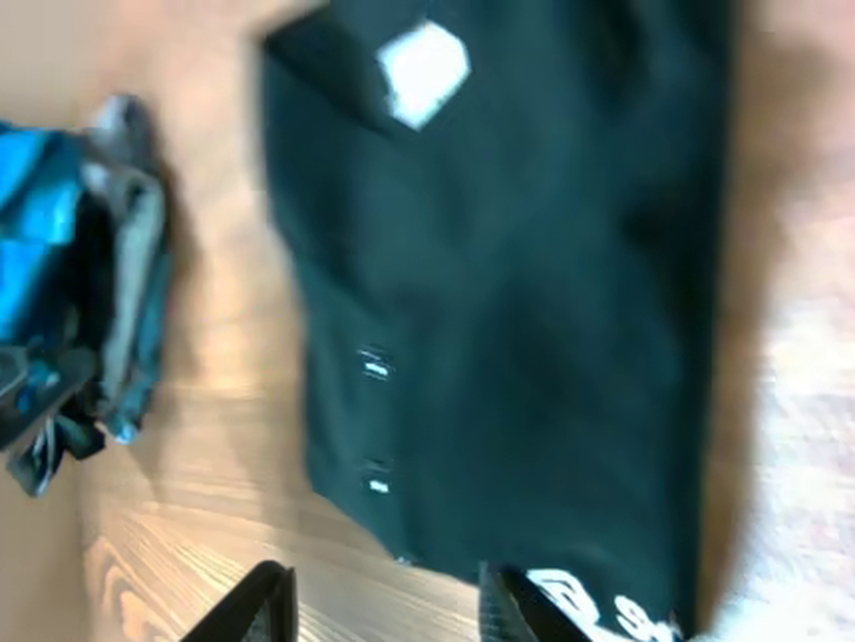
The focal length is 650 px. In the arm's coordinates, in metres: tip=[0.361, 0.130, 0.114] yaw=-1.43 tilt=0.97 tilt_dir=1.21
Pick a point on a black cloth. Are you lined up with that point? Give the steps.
Black cloth: pixel (502, 235)
Where the gripper would land if lowered straight down: (752, 483)
Offset right in the image ≈ -0.060 m
Offset up in the image ≈ 0.070 m
Image right, in the arm's axes = (cos(yaw), sin(yaw)) = (cos(-1.43), sin(-1.43)) = (0.140, -0.990)
Image up, in the arm's axes = (-sin(yaw), cos(yaw)) = (0.990, 0.140)
Move = offset right · image right + offset up · image up = -0.060 · (0.140, -0.990) + 0.070 · (0.990, 0.140) = (0.061, 0.069) m
New position = tip + move = (0.361, 0.130) + (0.061, 0.069) = (0.422, 0.199) m
Length of the move = √(0.061² + 0.069²) = 0.092 m
Lined up (within 0.02 m)? 0.092 ≥ 0.02, so no
